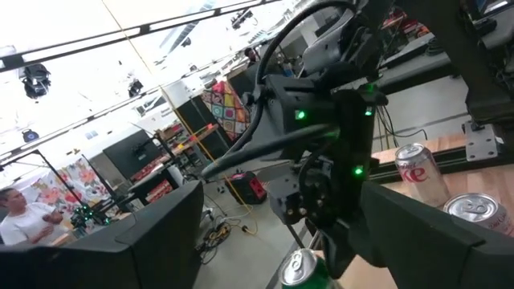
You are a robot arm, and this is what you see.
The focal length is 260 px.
Tell me whether the green Sprite can at (x=303, y=273) is left or right of the end effector. -> right
Tell me whether the dark-labelled can at (x=474, y=207) is left or right of the end effector. -> right
How far does the arm still need to advance before the fingertips are even with the dark-labelled can at (x=474, y=207)? -> 0.175 metres
Along the tool's up/down axis, how far is the dark-labelled can at (x=474, y=207) from the gripper's pointing line? -> 0.122 metres down
What is the depth gap between the gripper fingertips and the green Sprite can at (x=303, y=273), along the approach direction only? -> 0.156 metres
